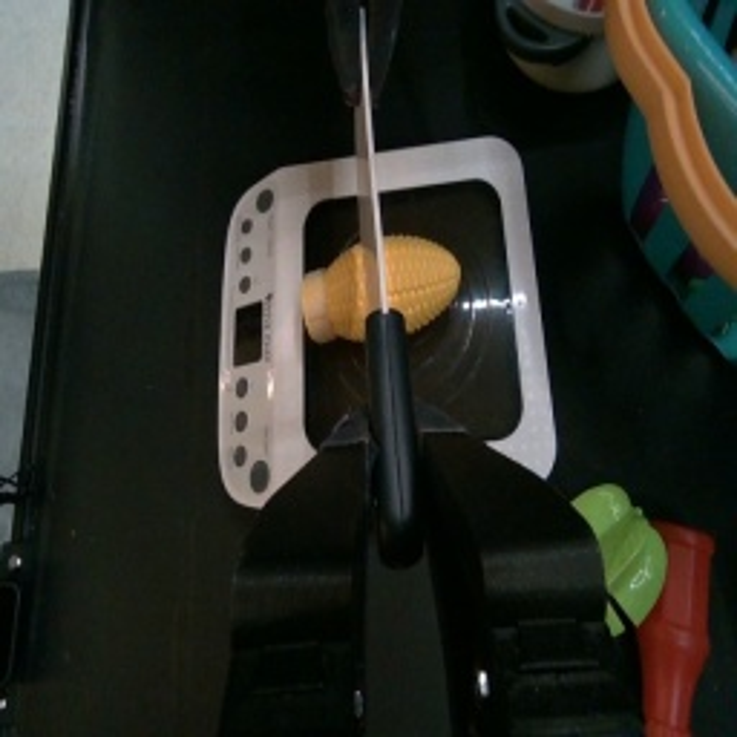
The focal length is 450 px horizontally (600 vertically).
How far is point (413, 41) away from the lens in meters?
0.325

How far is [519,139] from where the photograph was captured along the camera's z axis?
296mm

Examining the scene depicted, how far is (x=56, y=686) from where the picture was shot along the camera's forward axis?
0.813 ft

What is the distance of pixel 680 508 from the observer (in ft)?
0.773

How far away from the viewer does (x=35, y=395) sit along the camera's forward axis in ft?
0.961

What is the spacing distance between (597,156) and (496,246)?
97 mm

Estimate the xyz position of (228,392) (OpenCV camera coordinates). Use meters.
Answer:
(-0.083, 0.011, 0.264)

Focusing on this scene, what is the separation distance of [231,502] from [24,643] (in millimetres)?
131

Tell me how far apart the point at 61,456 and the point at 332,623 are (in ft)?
0.929

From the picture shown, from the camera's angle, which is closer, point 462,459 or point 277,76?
point 462,459

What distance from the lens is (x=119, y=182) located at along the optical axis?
32.8 centimetres

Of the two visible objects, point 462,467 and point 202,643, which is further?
point 202,643

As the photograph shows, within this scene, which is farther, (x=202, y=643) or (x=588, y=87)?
(x=588, y=87)

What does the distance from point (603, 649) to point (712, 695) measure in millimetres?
209

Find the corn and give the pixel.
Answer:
(390, 283)

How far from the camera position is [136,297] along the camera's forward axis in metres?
0.303

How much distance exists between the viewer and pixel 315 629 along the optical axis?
0.229 feet

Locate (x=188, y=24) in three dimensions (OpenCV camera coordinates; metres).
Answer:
(-0.146, -0.205, 0.358)
